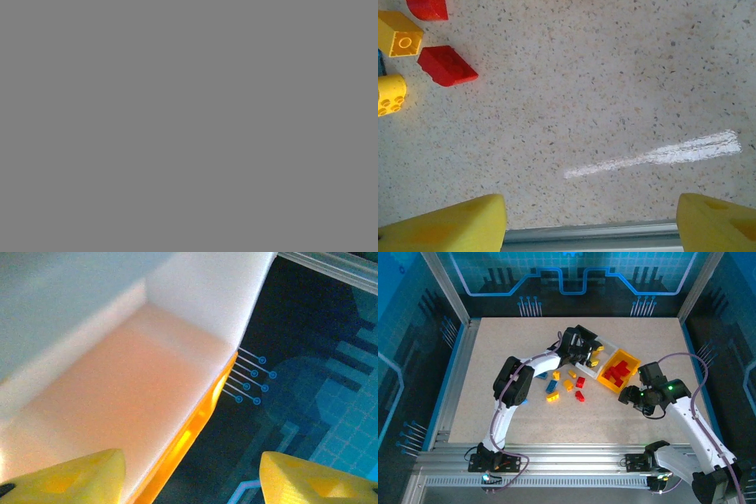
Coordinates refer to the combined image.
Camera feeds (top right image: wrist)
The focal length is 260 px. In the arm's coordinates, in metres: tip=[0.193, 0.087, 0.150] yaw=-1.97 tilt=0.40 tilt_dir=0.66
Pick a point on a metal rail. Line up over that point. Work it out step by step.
Metal rail: at (592, 245)
Going straight down, the gripper lands at: (648, 108)
Gap right in the image ≈ -0.054 m
Gap up in the image ≈ -0.164 m
Image right, in the arm's axes = (cos(yaw), sin(yaw)) = (cos(-1.97), sin(-1.97)) = (-0.389, -0.921)
Image up, in the arm's axes = (-sin(yaw), cos(yaw)) = (0.921, -0.389)
Move = gap right × image right + gap up × image up = -0.054 × (-0.389, -0.921) + (-0.164) × (0.921, -0.389) = (-0.130, 0.114) m
Goal = tip + move = (0.193, 0.087) + (-0.130, 0.114) = (0.063, 0.201) m
Distance to move = √((-0.130)² + 0.114²) = 0.173 m
Lined up before the move (within 0.02 m)? 0.173 ≥ 0.02, so no
